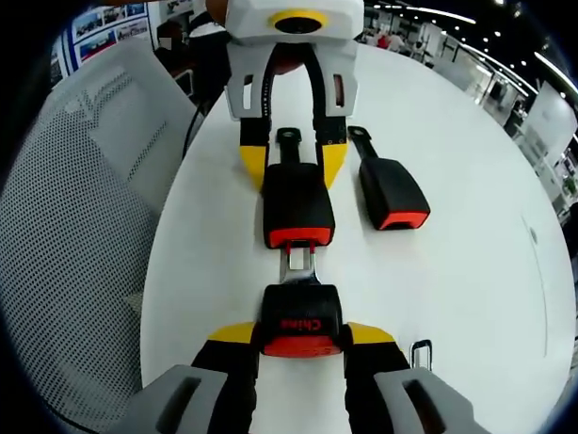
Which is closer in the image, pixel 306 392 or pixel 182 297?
pixel 306 392

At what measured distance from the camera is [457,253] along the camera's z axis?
0.154 meters

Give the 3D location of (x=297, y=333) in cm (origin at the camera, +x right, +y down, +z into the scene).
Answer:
(0.5, 6.5, 9.8)

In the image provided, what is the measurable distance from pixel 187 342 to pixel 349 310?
0.127 metres

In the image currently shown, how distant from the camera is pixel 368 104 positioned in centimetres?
30.8

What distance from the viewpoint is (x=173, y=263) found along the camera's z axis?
0.150 metres

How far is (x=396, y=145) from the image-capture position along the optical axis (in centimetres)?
24.0

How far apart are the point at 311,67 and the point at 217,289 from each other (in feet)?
0.623

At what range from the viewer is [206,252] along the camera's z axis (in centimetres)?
15.6

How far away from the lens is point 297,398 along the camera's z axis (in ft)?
0.318

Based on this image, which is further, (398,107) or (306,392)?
(398,107)

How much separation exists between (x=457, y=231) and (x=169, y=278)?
0.298 metres

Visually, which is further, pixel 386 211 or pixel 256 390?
pixel 386 211

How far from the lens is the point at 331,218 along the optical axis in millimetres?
140

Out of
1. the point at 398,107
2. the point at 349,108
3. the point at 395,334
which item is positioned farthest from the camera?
the point at 398,107

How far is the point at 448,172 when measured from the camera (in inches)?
8.66

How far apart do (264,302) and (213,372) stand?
6.4 cm

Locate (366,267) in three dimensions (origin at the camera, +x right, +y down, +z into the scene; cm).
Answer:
(6.3, 4.1, 15.0)

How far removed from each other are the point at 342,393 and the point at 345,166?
0.707 feet

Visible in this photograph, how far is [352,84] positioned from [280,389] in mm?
234

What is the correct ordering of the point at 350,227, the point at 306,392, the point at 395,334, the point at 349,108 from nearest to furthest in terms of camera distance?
the point at 306,392 < the point at 395,334 < the point at 349,108 < the point at 350,227

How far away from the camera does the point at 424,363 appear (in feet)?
0.330

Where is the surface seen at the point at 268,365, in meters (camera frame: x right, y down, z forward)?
(-0.015, 0.103, 0.111)
